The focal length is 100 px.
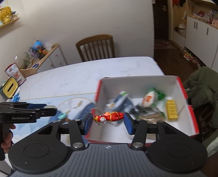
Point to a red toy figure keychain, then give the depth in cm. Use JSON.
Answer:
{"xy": [110, 116], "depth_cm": 13.2}

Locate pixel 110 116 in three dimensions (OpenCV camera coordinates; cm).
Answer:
(0.3, 3.4, 13.2)

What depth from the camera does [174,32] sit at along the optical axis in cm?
202.9

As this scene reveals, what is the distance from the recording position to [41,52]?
101.2 cm

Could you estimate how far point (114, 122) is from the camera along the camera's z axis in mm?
342

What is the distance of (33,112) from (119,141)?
25.6 cm

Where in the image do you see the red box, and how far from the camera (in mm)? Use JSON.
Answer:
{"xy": [181, 87], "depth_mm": 261}

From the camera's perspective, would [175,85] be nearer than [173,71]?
Yes

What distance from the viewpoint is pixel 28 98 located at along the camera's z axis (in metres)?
0.546

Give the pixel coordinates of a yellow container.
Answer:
(11, 87)

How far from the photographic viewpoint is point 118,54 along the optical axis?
1319 mm

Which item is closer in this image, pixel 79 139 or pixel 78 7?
pixel 79 139

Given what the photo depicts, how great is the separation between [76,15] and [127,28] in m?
0.636

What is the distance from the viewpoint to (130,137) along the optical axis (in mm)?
293

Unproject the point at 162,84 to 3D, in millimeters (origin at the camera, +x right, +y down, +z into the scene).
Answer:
(192, -22, 326)

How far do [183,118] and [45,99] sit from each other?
642 mm

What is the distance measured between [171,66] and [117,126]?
180.7cm

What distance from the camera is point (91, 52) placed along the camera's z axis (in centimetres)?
119.1

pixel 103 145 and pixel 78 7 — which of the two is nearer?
pixel 103 145

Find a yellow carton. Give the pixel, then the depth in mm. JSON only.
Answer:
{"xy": [171, 111], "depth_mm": 286}

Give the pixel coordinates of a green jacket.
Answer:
(201, 95)

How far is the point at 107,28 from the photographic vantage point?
1057 mm
